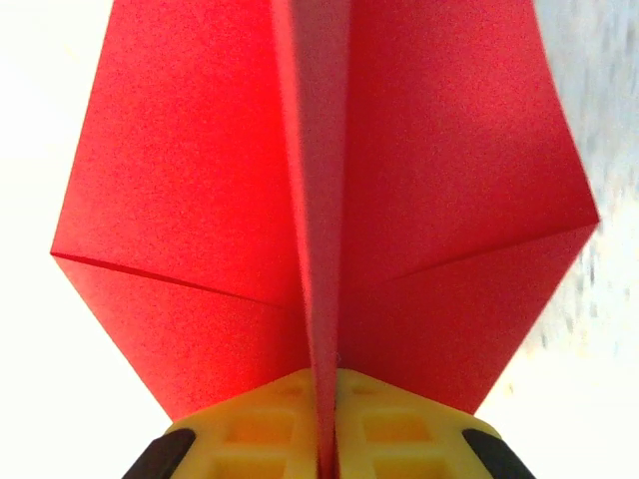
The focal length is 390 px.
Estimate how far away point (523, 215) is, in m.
0.082
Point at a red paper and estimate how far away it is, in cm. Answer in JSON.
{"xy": [357, 169], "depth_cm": 7.8}
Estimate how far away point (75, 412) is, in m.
0.113
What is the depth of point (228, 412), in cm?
6.9
